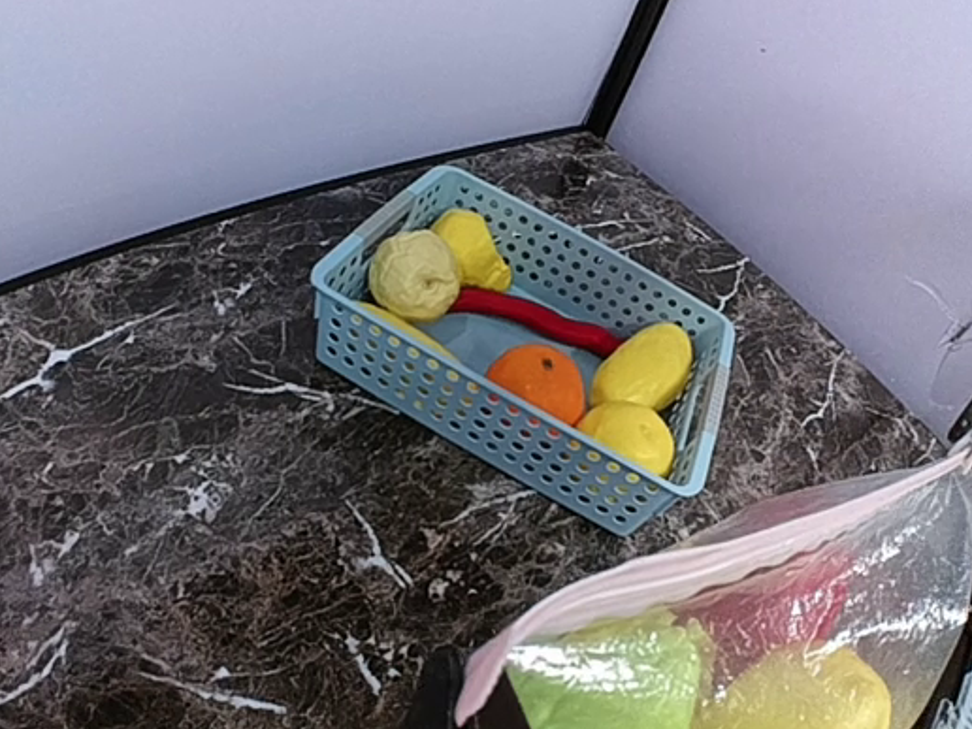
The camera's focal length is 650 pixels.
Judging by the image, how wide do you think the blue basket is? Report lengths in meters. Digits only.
0.297
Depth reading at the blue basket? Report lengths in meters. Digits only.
0.567
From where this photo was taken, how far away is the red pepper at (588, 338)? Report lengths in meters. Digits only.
0.554
